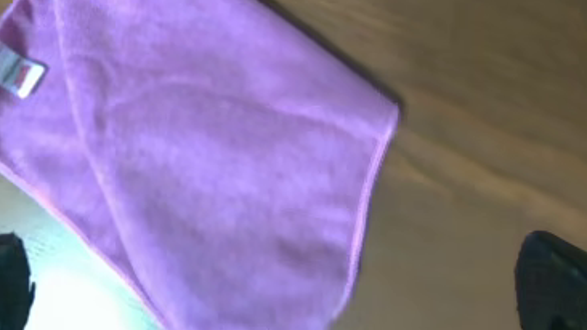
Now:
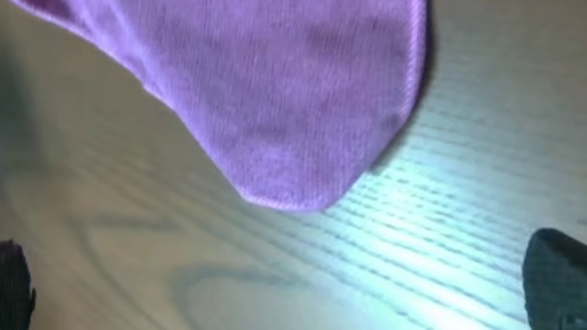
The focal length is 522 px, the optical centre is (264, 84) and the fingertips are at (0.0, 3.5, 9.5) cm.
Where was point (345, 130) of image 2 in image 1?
[302, 327]
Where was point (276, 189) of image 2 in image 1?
out of view
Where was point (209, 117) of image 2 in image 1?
[189, 300]
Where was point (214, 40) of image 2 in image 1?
[197, 232]
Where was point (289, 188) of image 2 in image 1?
out of view
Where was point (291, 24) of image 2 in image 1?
[264, 234]
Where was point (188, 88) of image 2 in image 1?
[171, 271]
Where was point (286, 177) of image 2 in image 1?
out of view
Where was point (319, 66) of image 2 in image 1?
[286, 272]
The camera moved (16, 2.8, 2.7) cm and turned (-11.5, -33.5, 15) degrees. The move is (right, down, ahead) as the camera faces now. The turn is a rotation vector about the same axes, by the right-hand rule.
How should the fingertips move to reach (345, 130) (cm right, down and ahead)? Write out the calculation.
In image 1: (302, 327)
Lens distortion: small
With the camera's turn undone = (302, 327) rotated by (11.5, 33.5, -15) degrees = (715, 190)
Shift in x = 715 - 345 = 370 px
Pixels from centre = 715 - 264 = 451 px
Depth = (focal length · move right - pixels from centre · move ahead) / shift = (522 · 16 - 451 · 2.7) / 370 = (8352 - 1217.7) / 370 = 7134.3 / 370 = 19.3 cm
Right of the camera = (x - centre x) · depth / focal length = (345 - 264) · 19.3 / 522 = 3.0 cm
Down from the camera = (y - centre y) · depth / focal length = (130 - 84) · 19.3 / 522 = 1.7 cm
From the fingertips = (right, down, depth) - fingertips = (3.0, 1.7, 19.3) - (0.0, 3.5, 9.5) = (3.0, -1.8, 9.8) cm
Between the fingers? no
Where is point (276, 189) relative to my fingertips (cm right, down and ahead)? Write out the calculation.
In image 1: out of view, so can't triangulate
Depth by eye ≈ 20.5 cm
Right of the camera = (x - centre x) · depth / focal length = (276 - 264) · 20.5 / 522 = 0.5 cm
Down from the camera = (y - centre y) · depth / focal length = (189 - 84) · 20.5 / 522 = 4.1 cm
From the fingertips = (right, down, depth) - fingertips = (0.5, 4.1, 20.5) - (0.0, 3.5, 9.5) = (0.5, 0.6, 11.0) cm
Between the fingers? no
